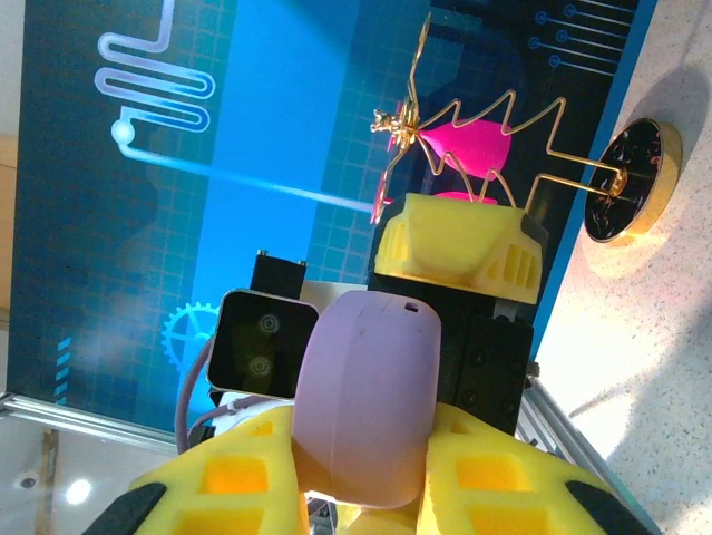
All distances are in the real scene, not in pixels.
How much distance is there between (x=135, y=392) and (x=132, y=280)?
0.227 metres

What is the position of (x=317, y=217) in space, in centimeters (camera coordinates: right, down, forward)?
(-6.6, -8.4, 74.6)

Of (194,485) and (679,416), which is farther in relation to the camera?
(679,416)

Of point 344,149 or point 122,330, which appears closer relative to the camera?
point 344,149

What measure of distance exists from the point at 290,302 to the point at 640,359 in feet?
1.409

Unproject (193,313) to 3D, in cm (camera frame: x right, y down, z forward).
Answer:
(-29.6, 8.4, 79.1)

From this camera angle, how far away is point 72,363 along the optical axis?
2.731ft

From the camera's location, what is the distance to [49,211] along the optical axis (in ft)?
2.504

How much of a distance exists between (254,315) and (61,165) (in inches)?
29.76

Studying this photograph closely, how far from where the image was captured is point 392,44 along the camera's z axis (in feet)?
2.267

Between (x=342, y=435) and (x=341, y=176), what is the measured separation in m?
0.682

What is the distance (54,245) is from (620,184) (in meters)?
0.902

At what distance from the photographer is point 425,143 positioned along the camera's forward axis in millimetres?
639

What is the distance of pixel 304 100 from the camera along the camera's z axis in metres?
0.711

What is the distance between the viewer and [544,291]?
2.410ft

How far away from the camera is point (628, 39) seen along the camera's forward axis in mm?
656

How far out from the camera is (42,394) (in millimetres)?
853

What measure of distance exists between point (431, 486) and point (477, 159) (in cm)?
62.9

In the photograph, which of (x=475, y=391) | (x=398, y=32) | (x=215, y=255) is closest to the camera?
(x=475, y=391)

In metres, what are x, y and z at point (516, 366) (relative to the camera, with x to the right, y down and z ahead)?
(0.061, 0.037, 0.164)

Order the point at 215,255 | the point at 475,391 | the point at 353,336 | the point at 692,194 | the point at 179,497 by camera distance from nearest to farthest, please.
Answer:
1. the point at 179,497
2. the point at 353,336
3. the point at 475,391
4. the point at 692,194
5. the point at 215,255

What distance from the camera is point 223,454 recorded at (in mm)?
71

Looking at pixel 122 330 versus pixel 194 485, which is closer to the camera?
pixel 194 485
